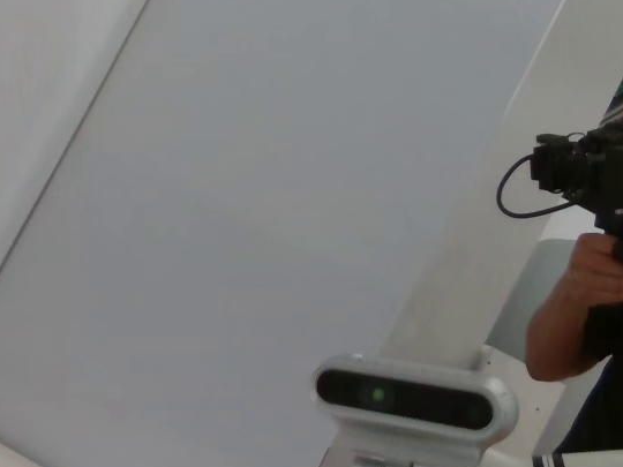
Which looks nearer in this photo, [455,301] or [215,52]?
[215,52]

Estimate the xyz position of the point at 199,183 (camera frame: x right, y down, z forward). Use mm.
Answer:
(-110, -49, 685)

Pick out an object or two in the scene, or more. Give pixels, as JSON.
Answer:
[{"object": "person", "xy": [597, 302]}]

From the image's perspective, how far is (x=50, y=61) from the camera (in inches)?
23.33

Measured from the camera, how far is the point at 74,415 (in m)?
0.670

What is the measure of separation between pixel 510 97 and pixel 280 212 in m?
0.250

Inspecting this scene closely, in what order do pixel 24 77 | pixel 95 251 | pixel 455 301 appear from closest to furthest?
1. pixel 24 77
2. pixel 95 251
3. pixel 455 301

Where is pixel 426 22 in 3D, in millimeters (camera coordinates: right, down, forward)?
(112, -207, 701)

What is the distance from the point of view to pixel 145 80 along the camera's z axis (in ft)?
2.271

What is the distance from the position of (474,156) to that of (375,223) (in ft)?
0.382

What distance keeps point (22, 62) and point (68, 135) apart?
13.3 cm

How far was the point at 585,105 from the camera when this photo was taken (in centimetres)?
165.5

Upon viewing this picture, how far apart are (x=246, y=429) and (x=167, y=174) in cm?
25.9

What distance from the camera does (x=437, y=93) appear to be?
0.696 metres

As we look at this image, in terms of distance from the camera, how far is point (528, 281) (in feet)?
5.419

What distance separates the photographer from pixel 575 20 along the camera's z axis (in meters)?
1.674

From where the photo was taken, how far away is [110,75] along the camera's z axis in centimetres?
69.2

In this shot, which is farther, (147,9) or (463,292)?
(463,292)
